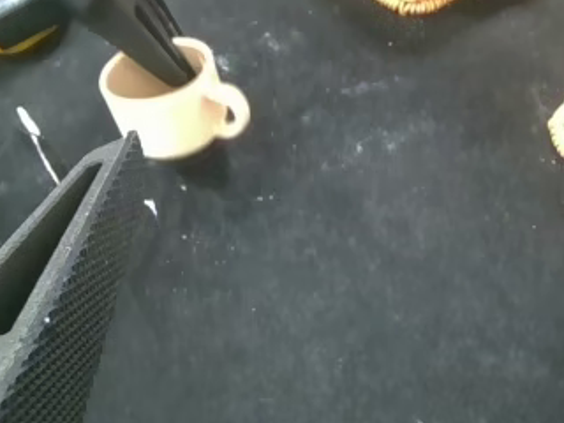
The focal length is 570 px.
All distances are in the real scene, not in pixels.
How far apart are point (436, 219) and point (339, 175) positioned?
5.6 centimetres

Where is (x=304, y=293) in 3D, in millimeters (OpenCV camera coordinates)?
(11, 38, 270)

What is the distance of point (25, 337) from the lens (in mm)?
82

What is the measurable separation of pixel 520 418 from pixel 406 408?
4.6 centimetres

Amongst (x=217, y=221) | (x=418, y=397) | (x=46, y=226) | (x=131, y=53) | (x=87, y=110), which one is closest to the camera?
(x=46, y=226)

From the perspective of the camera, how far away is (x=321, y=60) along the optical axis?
0.35 m

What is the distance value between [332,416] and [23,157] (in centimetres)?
22.6

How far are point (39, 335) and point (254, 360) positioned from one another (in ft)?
0.59

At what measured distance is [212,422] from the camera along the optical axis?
246mm

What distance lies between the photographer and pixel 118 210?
114 mm

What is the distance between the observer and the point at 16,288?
0.305 ft

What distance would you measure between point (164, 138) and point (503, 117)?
18.1cm

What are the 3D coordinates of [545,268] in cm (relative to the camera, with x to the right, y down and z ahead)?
(12.2, 2.6, 25.9)

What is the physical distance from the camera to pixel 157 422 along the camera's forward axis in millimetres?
249

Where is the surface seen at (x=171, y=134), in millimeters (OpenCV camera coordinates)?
(-54, -38, 287)

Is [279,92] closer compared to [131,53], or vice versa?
[131,53]

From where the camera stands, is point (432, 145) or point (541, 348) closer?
point (541, 348)

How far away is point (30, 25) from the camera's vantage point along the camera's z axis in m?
0.23

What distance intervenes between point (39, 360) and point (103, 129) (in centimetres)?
27.4

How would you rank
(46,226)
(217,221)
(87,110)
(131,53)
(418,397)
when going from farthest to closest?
1. (87,110)
2. (217,221)
3. (131,53)
4. (418,397)
5. (46,226)

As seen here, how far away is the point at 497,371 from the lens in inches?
9.44

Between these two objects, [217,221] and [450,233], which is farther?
[217,221]

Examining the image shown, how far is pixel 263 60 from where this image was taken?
352 millimetres
